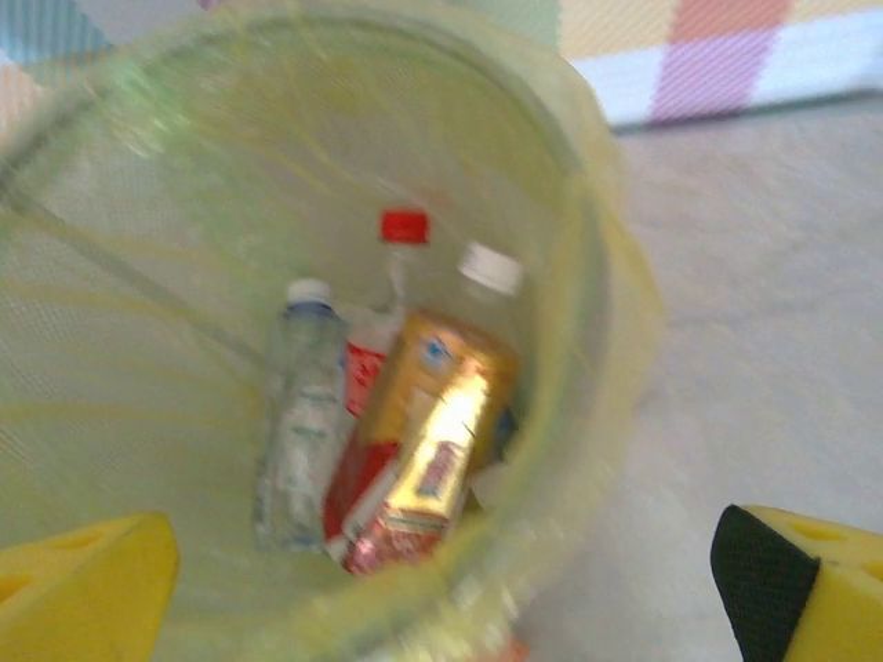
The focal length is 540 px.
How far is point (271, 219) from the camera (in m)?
0.332
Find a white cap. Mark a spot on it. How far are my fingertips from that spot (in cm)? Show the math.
Where the fingertips would meet: at (443, 537), depth ≈ 9.3 cm
White cap: at (489, 268), depth ≈ 26.7 cm
Ahead = object depth − fingertip depth = 26.7 − 9.3 = 17.4 cm
Right of the fingertips ≈ 2.5 cm
Down from the fingertips ≈ -6.7 cm
Straight-line distance = √(ahead² + right² + down²) = √(17.4² + 2.5² + (-6.7)²) = 18.8 cm
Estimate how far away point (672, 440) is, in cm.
40.5
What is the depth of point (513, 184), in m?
0.225
